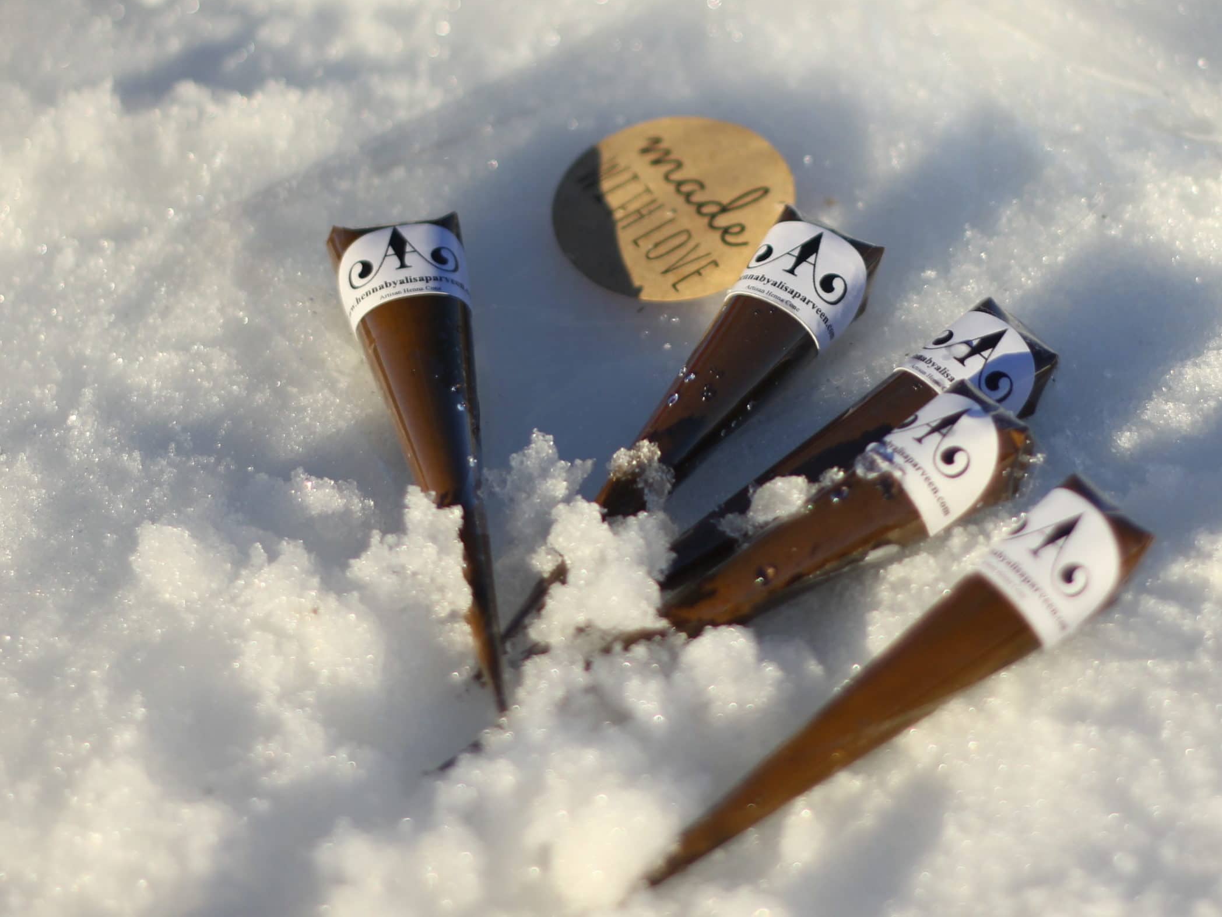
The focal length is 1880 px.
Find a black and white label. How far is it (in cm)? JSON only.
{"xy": [1057, 565], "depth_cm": 35.0}
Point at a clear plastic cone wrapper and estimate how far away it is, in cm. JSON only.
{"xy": [947, 650], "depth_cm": 35.2}
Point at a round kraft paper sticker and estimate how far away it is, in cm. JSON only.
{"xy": [669, 205], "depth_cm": 45.8}
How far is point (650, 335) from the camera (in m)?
0.442
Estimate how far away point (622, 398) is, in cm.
43.0
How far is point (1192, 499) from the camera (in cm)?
39.9
